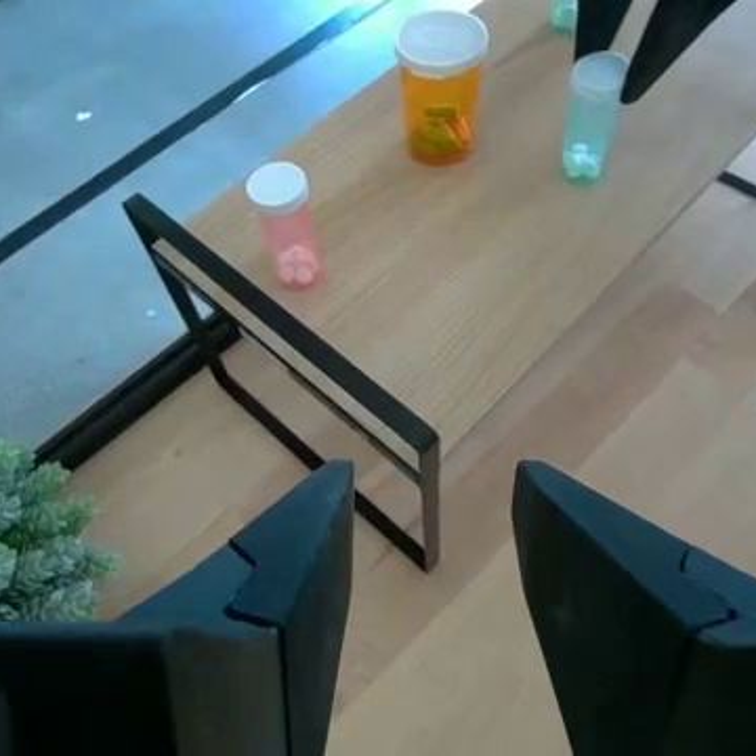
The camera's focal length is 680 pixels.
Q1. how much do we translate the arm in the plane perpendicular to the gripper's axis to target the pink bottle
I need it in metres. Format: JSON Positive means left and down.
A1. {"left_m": 0.048, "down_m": -0.036}

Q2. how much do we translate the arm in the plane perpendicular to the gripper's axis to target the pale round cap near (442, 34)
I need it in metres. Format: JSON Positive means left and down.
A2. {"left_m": -0.026, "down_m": -0.103}

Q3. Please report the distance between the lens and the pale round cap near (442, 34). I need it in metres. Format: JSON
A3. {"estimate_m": 0.327}

